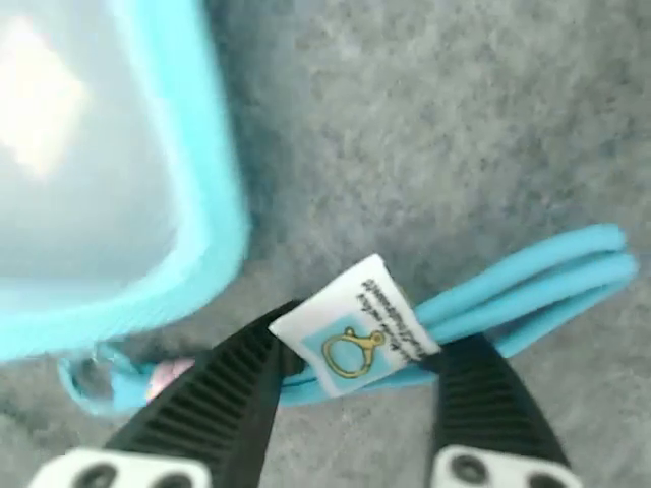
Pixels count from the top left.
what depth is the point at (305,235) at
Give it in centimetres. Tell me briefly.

11.5 cm or so.

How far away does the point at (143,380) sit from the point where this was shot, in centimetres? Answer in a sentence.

I'd estimate 12.4 cm.

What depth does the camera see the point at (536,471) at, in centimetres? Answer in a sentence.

It's about 7.2 cm away.

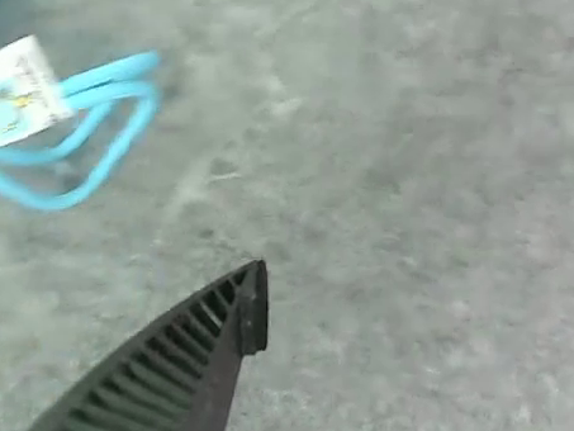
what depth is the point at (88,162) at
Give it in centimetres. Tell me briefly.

23.4 cm or so.

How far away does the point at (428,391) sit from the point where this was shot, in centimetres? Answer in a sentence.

I'd estimate 26.5 cm.

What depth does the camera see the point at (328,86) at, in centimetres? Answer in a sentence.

It's about 24.9 cm away.

